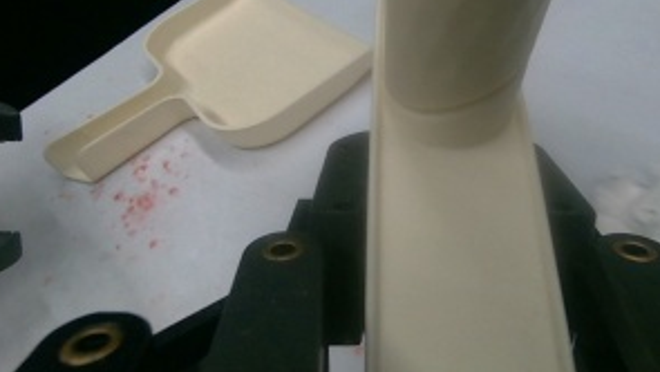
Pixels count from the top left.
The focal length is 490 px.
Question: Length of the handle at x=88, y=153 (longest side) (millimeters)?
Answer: 83

